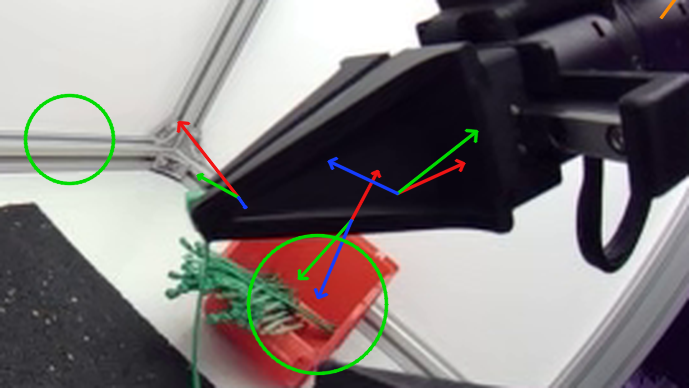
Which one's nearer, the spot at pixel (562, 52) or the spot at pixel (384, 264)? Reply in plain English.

The spot at pixel (562, 52) is nearer the lens.

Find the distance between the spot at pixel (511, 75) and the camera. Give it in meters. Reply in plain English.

It's about 0.144 m away.

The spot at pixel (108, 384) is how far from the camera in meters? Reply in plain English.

I'd estimate 0.401 m.

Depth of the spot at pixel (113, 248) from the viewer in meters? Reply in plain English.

I'd say 0.600 m.

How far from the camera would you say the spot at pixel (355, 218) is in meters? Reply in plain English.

Roughly 0.157 m from the viewpoint.

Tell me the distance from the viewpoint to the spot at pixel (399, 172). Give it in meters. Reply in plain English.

Around 0.158 m.

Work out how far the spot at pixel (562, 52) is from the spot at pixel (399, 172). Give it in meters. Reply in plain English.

Roughly 0.061 m.

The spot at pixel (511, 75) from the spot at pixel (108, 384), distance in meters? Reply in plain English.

It's about 0.382 m.

